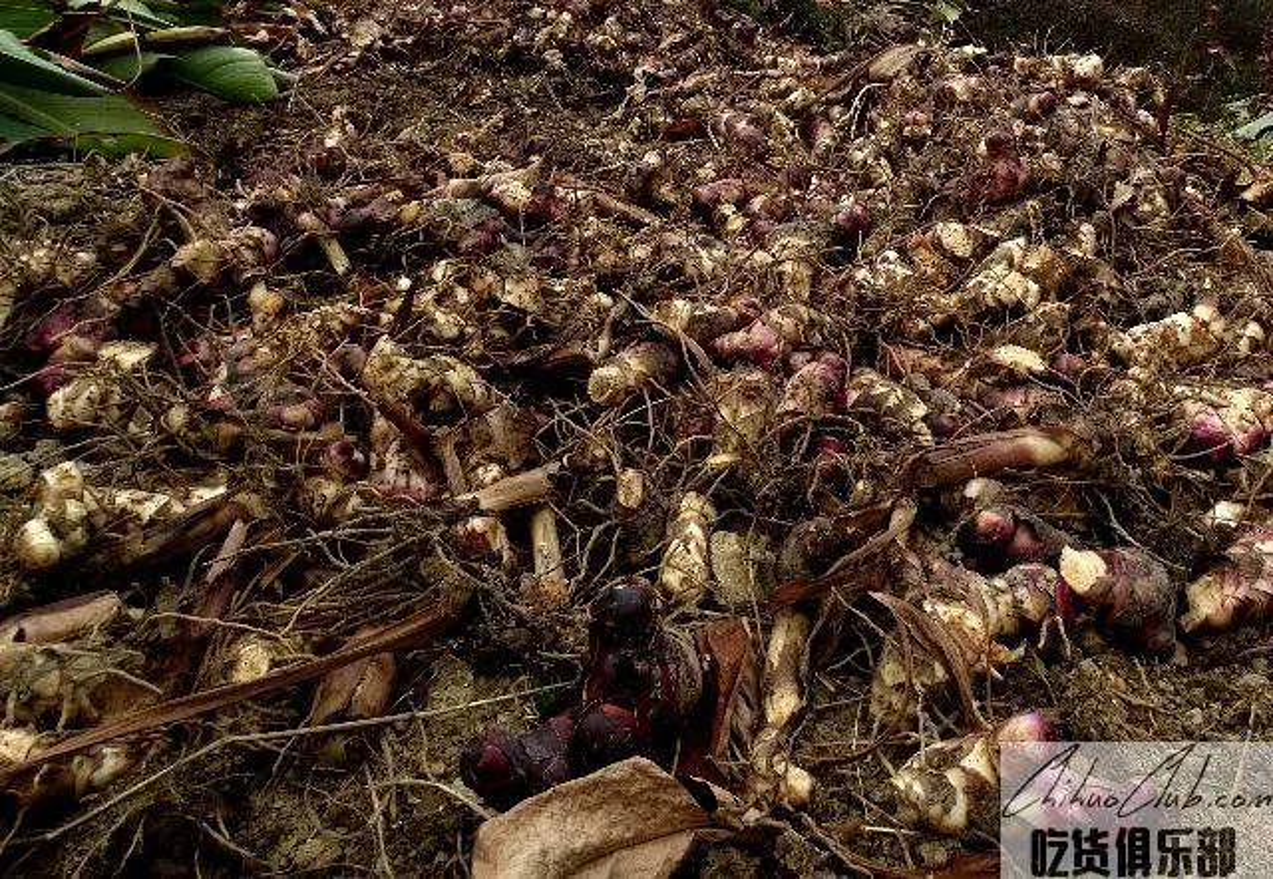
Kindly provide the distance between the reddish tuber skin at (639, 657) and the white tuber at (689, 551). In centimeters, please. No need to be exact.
approx 12 cm

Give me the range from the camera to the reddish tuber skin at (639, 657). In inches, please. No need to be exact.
The reddish tuber skin at (639, 657) sits about 31 in away.

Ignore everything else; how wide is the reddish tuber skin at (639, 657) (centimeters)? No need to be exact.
Something like 6 cm.

